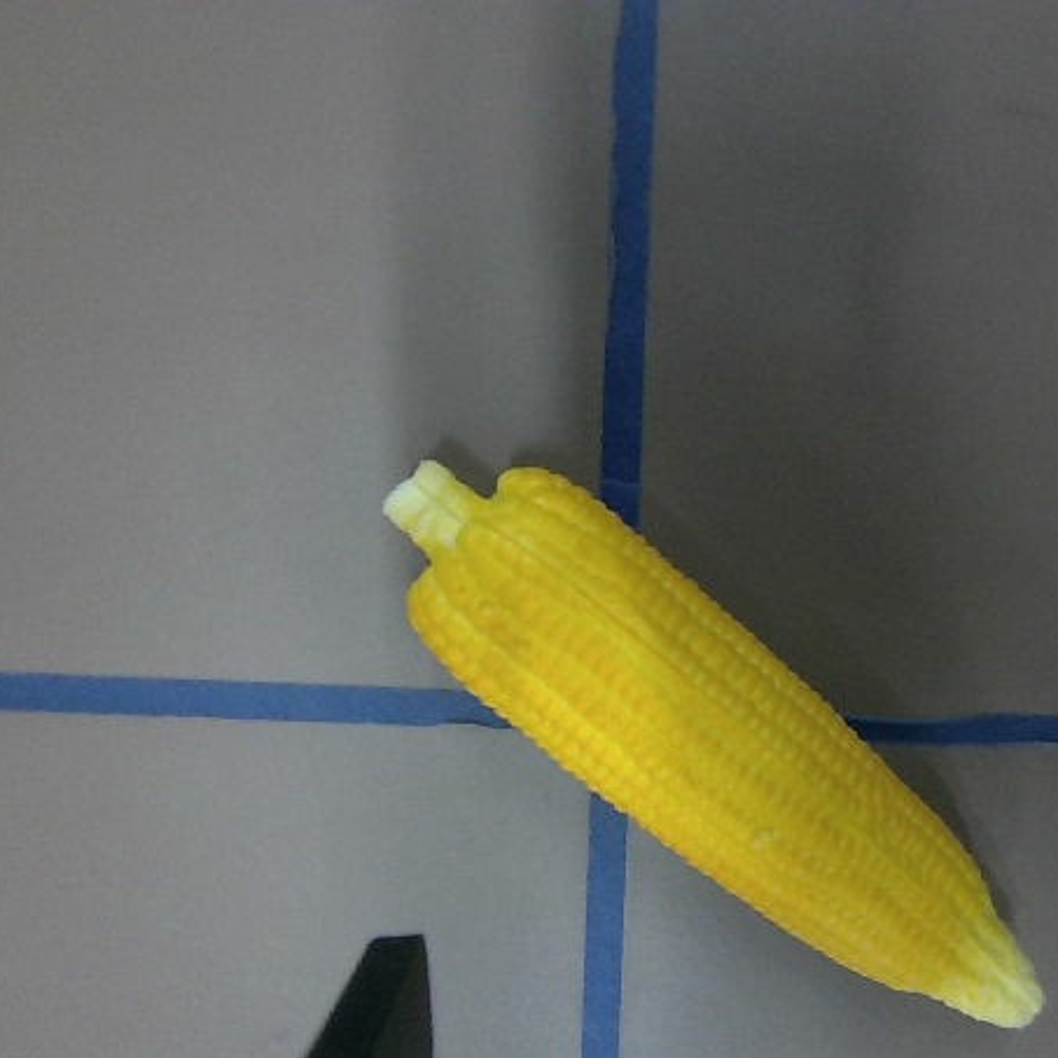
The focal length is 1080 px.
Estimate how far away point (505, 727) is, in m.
0.282
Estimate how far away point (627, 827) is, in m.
0.287
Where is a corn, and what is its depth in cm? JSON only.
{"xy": [545, 601], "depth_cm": 23.3}
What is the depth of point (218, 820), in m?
0.282
